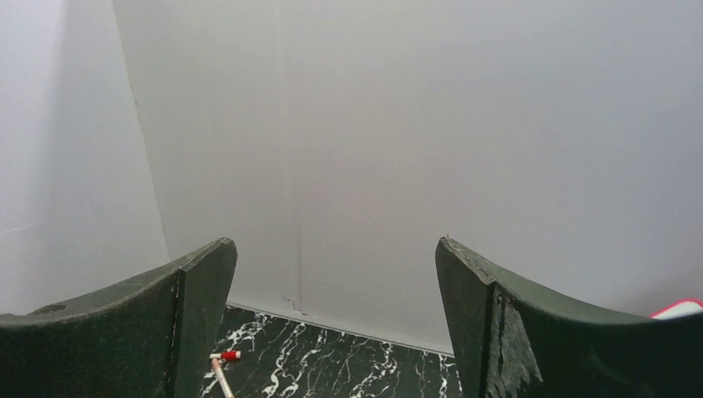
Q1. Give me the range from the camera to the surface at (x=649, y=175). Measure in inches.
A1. 22.7in

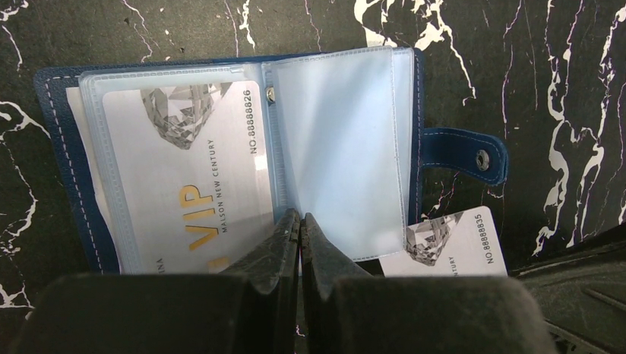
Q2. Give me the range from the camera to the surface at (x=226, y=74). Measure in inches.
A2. 5.2in

